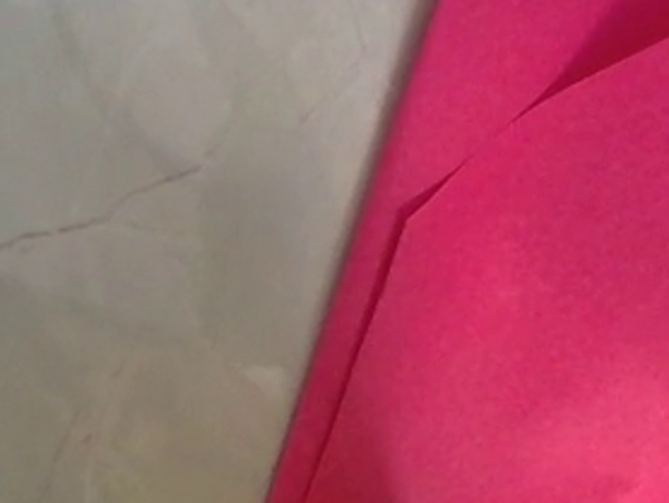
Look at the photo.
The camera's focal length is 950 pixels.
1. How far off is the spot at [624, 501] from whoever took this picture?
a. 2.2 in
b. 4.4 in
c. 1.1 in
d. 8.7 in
b. 4.4 in
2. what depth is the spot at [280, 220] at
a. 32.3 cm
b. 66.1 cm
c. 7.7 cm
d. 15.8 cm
c. 7.7 cm
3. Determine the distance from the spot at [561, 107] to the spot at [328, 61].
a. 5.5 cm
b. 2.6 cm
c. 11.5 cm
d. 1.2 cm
b. 2.6 cm
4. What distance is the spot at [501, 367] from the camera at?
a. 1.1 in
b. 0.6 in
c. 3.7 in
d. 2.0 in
c. 3.7 in
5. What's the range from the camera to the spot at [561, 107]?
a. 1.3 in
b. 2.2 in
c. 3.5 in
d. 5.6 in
c. 3.5 in
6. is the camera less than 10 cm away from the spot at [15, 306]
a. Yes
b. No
a. Yes
